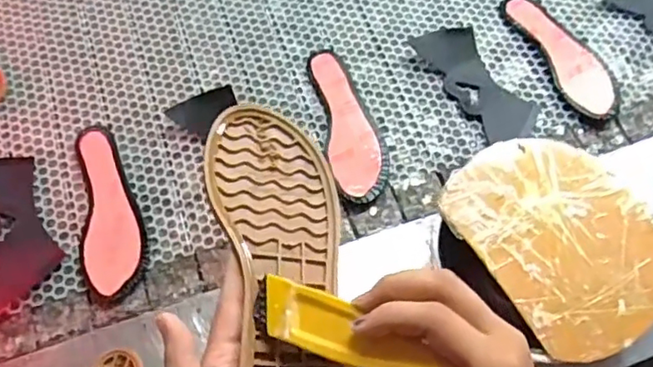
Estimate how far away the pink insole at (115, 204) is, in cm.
74.2
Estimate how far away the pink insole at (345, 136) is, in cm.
79.8
